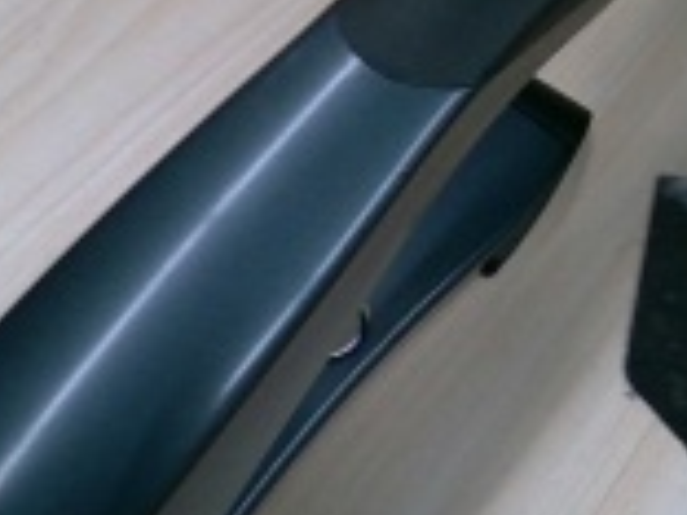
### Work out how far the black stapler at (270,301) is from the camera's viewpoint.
0.136m

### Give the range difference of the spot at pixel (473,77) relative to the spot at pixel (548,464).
-0.069m

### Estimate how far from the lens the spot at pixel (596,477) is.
0.221m

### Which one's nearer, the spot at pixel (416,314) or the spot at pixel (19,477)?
the spot at pixel (19,477)

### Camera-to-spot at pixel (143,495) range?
0.125m

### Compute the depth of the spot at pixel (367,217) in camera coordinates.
0.143m

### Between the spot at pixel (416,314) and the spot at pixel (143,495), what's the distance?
0.105m

